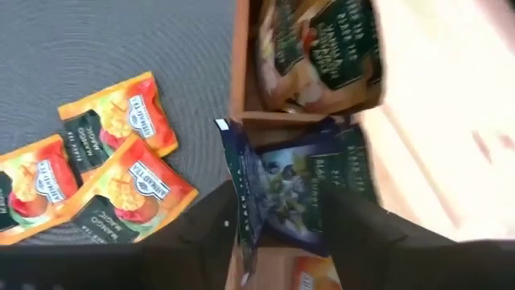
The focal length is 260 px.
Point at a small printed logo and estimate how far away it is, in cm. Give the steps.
Pixel: (150, 186)
Opposite edges: (130, 167), (163, 198)
Span in pixels = √((163 - 130)² + (198 - 167)²) = 45 px
True span ≈ 3.2 cm
Depth = focal length · true span / span in pixels = 260 · 3.2 / 45 = 18.5 cm
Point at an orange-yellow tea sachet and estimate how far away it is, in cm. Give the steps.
Pixel: (121, 111)
Opposite edges: (67, 147), (162, 111)
Span in pixels = √((162 - 67)² + (147 - 111)²) = 102 px
True span ≈ 7.8 cm
Depth = focal length · true span / span in pixels = 260 · 7.8 / 102 = 19.9 cm
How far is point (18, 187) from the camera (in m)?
0.188
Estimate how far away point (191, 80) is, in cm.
19.8
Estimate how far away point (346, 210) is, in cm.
8.1
